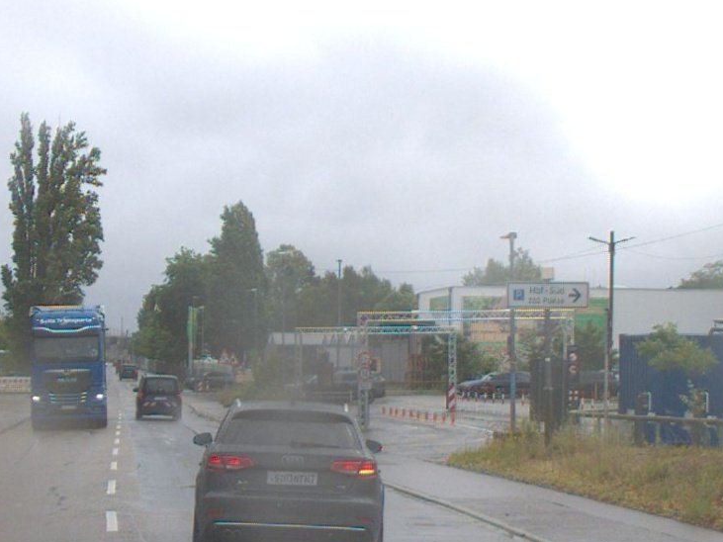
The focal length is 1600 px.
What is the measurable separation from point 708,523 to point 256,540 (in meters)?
6.66

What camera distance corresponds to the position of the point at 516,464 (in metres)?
28.3

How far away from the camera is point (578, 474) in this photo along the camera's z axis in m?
25.0

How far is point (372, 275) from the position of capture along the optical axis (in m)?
31.1

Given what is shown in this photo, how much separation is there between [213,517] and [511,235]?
72.6 feet

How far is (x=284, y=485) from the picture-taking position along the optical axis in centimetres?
1363

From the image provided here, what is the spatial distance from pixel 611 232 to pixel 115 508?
1381 centimetres

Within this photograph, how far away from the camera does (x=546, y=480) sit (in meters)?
25.3

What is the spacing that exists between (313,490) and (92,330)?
133ft

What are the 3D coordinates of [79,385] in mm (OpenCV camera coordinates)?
(-9450, 3634, 53106)

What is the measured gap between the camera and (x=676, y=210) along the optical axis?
30912 mm

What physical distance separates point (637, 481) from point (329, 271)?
984 cm

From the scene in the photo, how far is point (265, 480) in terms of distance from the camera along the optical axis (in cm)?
1332

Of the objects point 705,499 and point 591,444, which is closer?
point 705,499

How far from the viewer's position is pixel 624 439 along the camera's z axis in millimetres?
28865

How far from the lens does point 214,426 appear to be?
1385 cm

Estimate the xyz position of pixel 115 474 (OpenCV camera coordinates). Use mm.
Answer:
(-4174, 3283, 26820)

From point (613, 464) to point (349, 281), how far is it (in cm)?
787

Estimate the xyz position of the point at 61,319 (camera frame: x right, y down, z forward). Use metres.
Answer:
(-10.08, 1.56, 53.31)
